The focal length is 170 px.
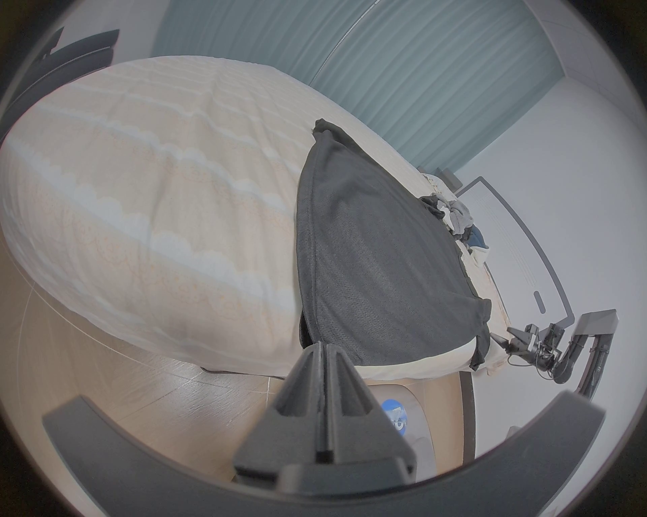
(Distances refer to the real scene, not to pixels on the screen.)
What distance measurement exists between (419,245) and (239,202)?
0.936 feet

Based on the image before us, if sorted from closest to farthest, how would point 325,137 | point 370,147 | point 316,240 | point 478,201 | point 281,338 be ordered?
point 281,338, point 316,240, point 325,137, point 370,147, point 478,201

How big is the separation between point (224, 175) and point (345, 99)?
5.415ft

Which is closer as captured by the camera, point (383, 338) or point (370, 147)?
point (383, 338)

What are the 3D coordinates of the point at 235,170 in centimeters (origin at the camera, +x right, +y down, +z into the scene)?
(-7.7, -7.7, 13.5)

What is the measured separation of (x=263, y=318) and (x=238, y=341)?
24 millimetres

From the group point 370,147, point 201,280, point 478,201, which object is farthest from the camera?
point 478,201

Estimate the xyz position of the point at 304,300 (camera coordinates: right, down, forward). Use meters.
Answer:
(-0.012, 0.028, 0.115)

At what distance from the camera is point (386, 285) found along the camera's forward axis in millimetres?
169

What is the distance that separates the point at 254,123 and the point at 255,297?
241 mm

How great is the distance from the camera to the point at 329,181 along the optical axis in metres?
0.204

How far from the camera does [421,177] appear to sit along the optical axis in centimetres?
111.9

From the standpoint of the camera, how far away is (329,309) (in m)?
0.120

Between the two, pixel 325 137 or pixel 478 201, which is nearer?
pixel 325 137

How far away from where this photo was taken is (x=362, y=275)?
15.4 cm

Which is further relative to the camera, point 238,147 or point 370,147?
point 370,147

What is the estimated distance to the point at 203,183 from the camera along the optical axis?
0.109m

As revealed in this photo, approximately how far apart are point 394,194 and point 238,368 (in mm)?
387

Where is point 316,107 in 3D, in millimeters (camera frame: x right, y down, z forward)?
(-22, -493, 462)

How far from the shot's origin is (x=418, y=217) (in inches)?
14.87

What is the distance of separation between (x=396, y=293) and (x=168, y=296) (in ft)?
0.625

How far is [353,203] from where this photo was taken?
0.696 feet

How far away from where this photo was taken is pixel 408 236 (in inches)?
10.69
